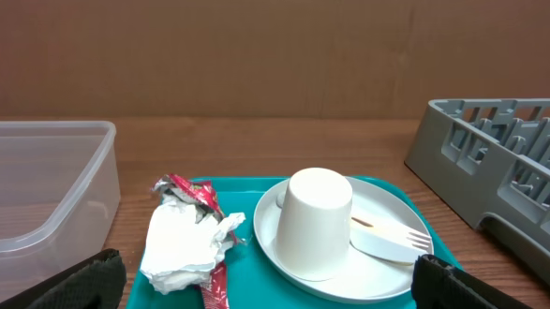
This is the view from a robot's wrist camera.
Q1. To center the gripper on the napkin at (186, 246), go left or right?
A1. Hmm, left.

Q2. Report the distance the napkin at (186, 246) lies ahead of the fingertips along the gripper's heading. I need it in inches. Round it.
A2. 5 inches.

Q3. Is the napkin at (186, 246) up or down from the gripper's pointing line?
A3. Shift down.

